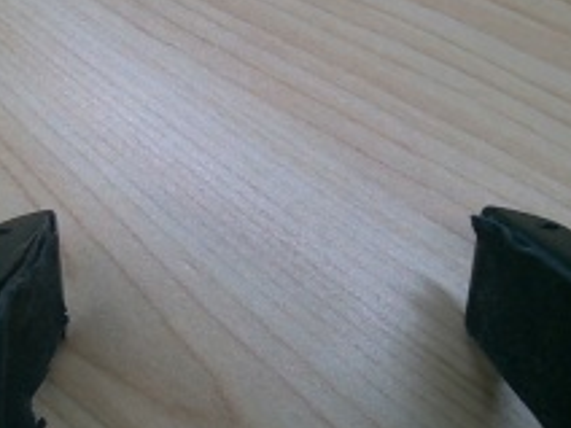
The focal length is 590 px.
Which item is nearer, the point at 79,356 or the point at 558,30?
the point at 79,356

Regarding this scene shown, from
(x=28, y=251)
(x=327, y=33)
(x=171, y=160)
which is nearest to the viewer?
(x=28, y=251)

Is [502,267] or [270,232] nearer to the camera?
[502,267]

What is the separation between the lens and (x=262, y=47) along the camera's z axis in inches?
5.46

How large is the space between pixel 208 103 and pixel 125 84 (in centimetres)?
2.0

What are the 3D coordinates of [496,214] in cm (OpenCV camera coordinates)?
(3.1, 0.0, 9.1)

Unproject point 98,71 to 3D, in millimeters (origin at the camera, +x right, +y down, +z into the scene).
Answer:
(-43, -33, 130)

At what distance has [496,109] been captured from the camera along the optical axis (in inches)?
5.36

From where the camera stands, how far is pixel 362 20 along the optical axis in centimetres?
14.6

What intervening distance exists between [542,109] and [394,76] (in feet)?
0.11

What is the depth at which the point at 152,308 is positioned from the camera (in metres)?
0.10

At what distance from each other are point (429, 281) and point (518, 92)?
0.05 m

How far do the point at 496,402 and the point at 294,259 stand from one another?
0.04 metres

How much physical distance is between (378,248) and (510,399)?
34mm

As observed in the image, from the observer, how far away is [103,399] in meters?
0.10

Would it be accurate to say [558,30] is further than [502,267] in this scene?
Yes

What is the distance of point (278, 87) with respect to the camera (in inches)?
5.23

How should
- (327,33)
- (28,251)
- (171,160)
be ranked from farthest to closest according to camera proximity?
(327,33)
(171,160)
(28,251)

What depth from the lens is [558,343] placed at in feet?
0.24

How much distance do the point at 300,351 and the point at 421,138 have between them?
55 millimetres

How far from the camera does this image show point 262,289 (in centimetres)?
10.9

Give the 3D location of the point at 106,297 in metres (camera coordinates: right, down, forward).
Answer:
(-0.033, 0.015, 0.104)

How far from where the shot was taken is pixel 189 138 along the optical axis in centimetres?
12.3
